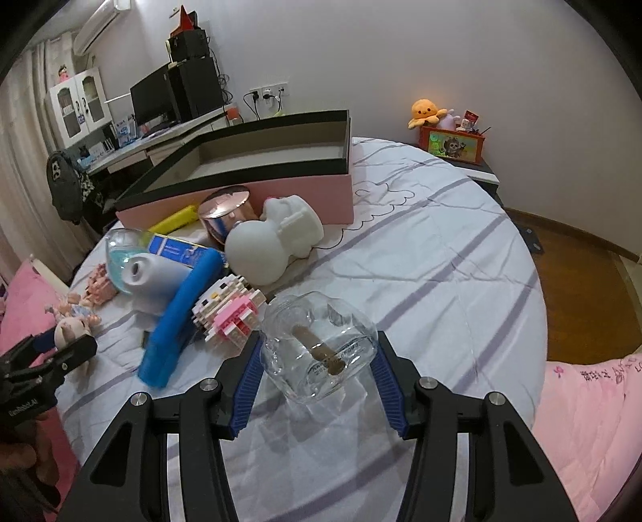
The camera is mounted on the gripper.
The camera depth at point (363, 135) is 122.7 cm.
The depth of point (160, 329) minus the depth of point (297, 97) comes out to -101.9 cm.
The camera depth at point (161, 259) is 13.9 cm.
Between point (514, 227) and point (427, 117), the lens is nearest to point (514, 227).
